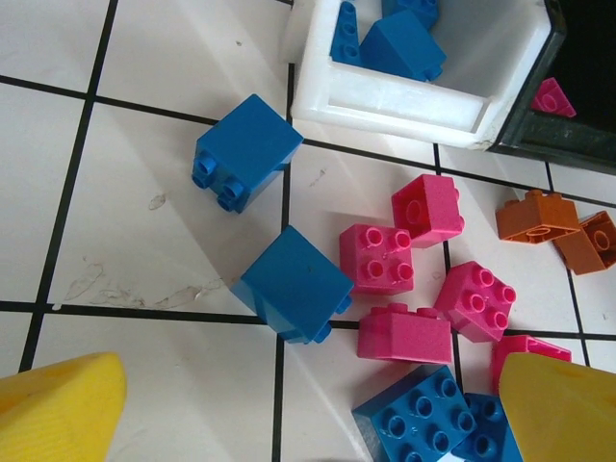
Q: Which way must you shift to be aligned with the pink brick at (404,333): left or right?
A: Right, that's it.
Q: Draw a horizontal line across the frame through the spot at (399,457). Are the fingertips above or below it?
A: The fingertips appear above the spot at (399,457) in the frame.
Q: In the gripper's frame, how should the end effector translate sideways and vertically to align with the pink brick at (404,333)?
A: Shift 4.1 cm to the right and 4.0 cm down.
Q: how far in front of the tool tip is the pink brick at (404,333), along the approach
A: 6.0 cm more.
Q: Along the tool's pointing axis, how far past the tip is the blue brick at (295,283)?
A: That'd be 6.2 cm.
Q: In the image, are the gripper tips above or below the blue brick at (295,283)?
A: The gripper tips appear below the blue brick at (295,283) in the image.
